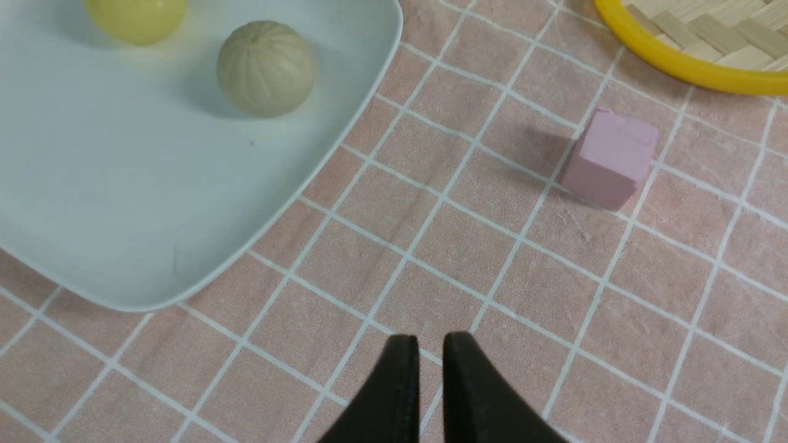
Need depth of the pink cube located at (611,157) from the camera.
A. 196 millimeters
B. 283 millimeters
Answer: B
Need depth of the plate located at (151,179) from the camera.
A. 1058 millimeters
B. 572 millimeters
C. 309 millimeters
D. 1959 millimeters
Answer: C
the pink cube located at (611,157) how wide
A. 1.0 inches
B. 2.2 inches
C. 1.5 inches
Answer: C
